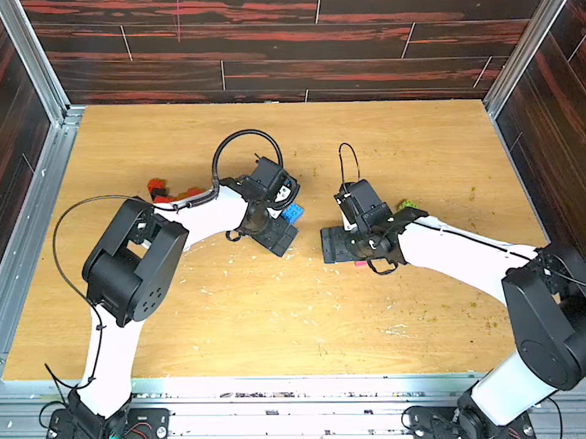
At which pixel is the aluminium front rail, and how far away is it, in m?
(223, 430), 0.764 m
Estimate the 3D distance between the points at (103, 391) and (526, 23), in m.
1.135
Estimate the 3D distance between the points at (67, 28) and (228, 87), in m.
0.418
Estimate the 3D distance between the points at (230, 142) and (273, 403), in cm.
48.5
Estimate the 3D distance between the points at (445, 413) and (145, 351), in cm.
53.8
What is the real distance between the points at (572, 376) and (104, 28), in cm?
103.0
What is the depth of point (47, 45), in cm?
108.6
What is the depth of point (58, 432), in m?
0.748
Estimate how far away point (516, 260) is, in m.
0.504
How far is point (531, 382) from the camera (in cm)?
53.4
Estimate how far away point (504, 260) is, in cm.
51.0
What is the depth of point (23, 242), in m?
1.013
